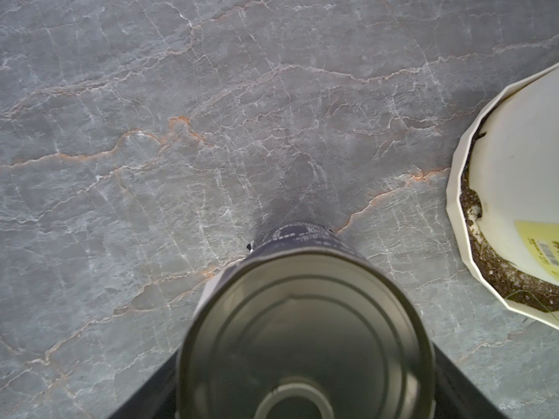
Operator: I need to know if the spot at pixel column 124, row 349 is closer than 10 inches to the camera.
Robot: yep
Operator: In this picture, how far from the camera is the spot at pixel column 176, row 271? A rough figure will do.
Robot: ~7 inches
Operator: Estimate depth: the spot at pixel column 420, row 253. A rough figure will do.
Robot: ~7 inches
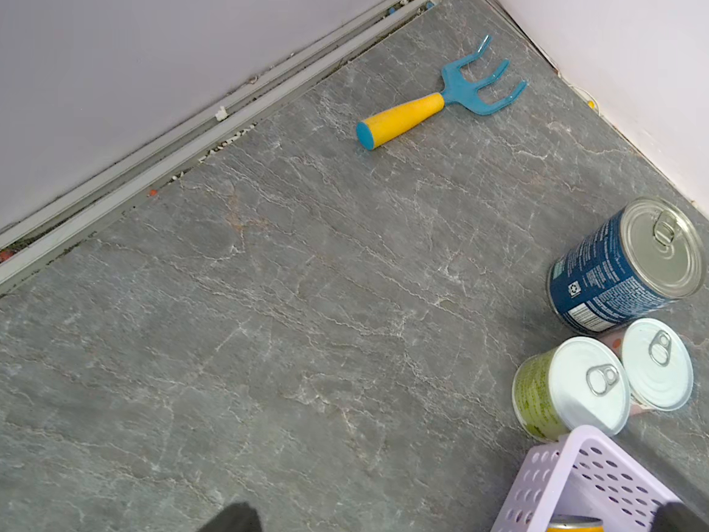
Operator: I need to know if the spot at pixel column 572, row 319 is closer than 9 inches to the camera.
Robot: nope
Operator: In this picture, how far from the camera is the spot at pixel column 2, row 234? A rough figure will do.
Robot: ~15 inches
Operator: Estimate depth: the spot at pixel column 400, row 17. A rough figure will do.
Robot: ~20 inches
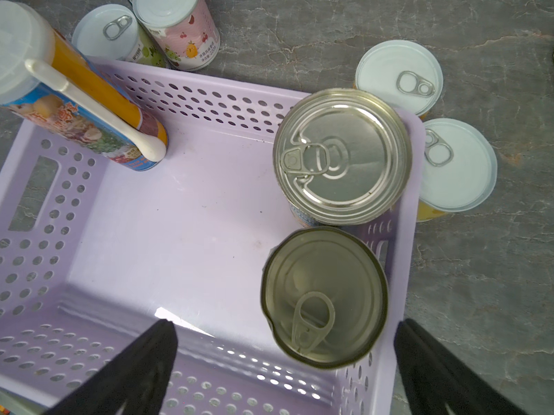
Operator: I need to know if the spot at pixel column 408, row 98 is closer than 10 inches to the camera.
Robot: yep
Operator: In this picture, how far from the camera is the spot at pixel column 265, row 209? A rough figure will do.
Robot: ~10 inches
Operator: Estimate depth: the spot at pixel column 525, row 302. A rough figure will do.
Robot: ~9 inches
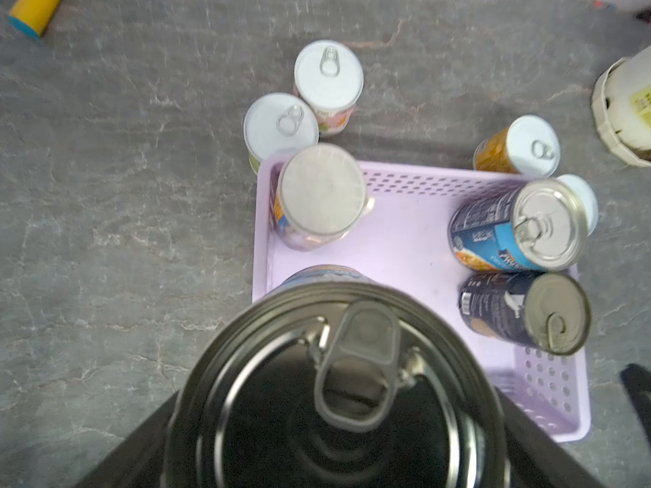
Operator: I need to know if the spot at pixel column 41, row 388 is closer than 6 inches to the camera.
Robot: nope
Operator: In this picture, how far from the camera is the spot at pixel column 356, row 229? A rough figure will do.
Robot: ~15 inches
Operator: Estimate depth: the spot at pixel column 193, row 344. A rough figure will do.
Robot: ~13 inches
